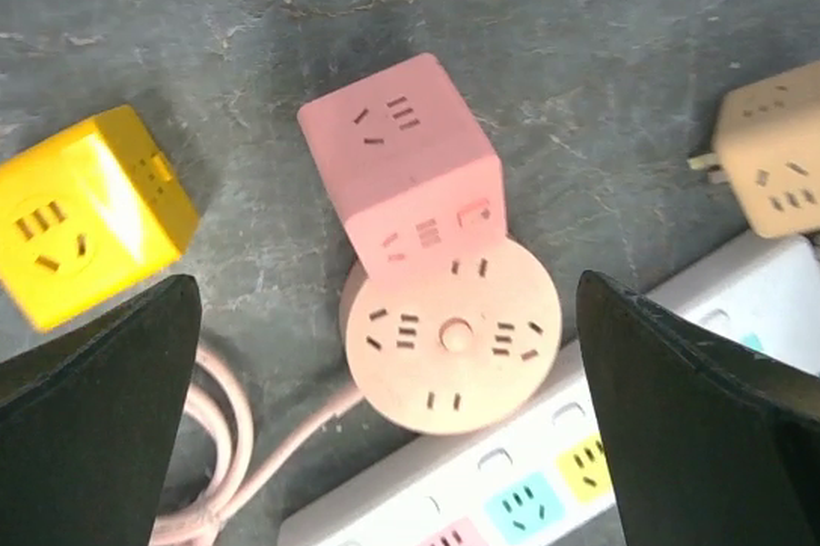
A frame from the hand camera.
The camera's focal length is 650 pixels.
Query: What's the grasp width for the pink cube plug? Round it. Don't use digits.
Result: Six centimetres
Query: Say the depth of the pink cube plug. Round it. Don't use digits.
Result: Twenty-three centimetres
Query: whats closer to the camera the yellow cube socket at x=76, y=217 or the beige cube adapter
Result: The yellow cube socket
